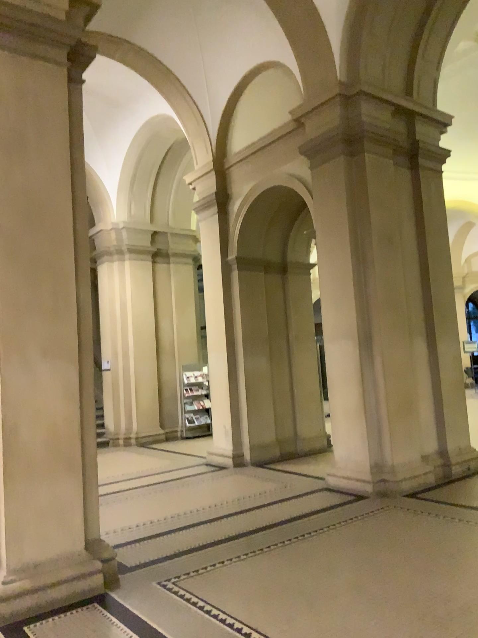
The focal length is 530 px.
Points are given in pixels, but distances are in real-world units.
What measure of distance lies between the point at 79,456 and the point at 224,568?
1.36m

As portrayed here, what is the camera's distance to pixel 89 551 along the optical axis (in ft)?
12.6

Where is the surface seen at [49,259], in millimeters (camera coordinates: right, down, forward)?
(-1368, -384, 3852)

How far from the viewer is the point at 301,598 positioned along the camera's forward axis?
11.1 ft

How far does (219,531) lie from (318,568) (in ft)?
4.03

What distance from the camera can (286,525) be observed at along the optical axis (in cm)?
484

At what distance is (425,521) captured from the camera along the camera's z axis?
477cm

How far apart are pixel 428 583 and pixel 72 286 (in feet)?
10.5

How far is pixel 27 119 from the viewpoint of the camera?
3895mm

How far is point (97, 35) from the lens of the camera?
172 inches

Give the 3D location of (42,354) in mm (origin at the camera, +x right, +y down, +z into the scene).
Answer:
(-1387, 296, 3758)

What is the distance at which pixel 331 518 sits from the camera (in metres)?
4.96

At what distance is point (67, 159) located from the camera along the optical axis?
4.03 meters

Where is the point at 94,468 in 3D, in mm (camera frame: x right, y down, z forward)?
(-1114, 1215, 4117)

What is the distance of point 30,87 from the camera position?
3932 millimetres

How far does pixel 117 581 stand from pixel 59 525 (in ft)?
1.94
